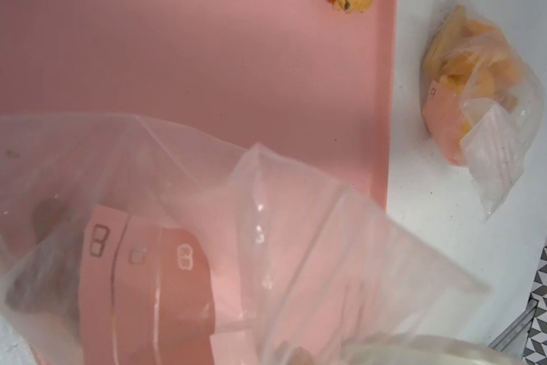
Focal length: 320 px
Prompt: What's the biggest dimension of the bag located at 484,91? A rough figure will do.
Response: 11 cm

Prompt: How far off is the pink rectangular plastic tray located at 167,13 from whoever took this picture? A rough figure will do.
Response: 14 cm

